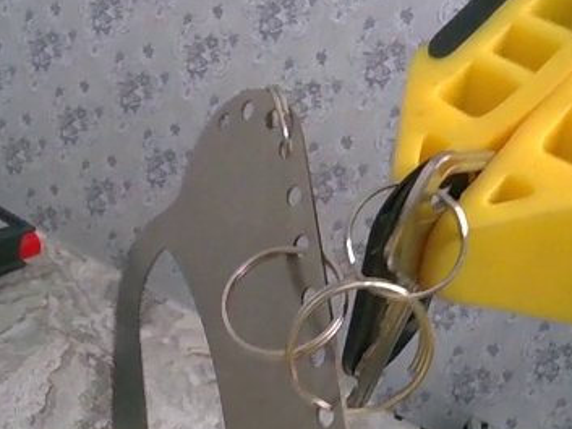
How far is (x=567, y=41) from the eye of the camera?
115 mm

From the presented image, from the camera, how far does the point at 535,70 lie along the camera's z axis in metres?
0.119

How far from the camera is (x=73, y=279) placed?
1.989 ft

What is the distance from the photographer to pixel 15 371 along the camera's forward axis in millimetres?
456

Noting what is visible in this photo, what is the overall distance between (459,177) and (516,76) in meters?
0.023

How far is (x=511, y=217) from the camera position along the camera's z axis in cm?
9.8

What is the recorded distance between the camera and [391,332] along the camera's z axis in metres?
0.110

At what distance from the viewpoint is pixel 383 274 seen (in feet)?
0.331

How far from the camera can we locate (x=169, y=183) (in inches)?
28.02

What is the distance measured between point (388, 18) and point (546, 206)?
562 millimetres

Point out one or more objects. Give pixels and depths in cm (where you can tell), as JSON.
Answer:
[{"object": "keys", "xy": [375, 316], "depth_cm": 10.7}, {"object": "rings", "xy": [229, 301]}, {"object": "keyring", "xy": [410, 261]}]

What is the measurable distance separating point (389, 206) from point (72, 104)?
683mm

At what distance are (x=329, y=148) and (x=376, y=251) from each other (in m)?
0.574

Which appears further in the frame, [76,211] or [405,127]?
[76,211]

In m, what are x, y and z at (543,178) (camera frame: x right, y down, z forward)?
(0.039, -0.005, 0.101)

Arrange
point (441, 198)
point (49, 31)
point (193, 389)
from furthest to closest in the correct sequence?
point (49, 31)
point (193, 389)
point (441, 198)

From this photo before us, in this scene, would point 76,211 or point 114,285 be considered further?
point 76,211

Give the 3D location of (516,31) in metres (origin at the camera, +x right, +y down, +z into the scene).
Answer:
(0.041, -0.032, 0.120)
